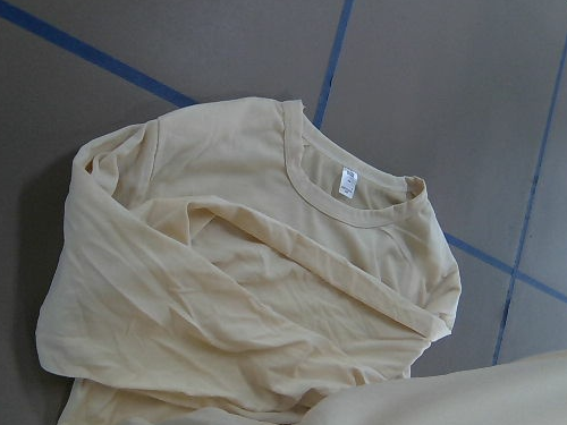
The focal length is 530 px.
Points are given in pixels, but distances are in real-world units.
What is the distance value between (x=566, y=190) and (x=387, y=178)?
0.405 meters

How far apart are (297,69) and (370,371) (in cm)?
28.9

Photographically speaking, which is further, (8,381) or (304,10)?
(304,10)

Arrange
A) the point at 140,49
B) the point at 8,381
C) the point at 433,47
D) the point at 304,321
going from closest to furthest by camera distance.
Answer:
the point at 8,381 < the point at 140,49 < the point at 304,321 < the point at 433,47

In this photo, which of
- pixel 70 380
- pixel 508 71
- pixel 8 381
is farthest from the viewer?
pixel 508 71

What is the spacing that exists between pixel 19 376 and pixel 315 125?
310mm

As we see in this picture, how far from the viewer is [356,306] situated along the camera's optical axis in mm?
509

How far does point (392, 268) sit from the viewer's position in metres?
0.548

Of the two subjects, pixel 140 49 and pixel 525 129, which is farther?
pixel 525 129

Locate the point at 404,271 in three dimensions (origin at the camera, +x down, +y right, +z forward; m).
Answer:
(0.062, 0.127, 0.562)

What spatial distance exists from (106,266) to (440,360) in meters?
0.440

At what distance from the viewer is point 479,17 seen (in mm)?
634

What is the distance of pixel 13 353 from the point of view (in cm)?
32.1

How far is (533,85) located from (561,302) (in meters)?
0.325

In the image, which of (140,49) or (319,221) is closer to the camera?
(140,49)

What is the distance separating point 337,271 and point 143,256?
20.8cm

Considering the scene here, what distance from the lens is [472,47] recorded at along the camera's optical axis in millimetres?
627

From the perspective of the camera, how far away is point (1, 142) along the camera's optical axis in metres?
0.315

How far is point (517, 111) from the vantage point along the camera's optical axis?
0.698m

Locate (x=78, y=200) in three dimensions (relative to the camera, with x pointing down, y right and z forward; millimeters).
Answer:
(-8, -123, 313)

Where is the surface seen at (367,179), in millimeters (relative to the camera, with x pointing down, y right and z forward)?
(-32, 82, 519)

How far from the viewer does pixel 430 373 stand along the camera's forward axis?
0.606 metres

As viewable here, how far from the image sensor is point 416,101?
56.7 cm
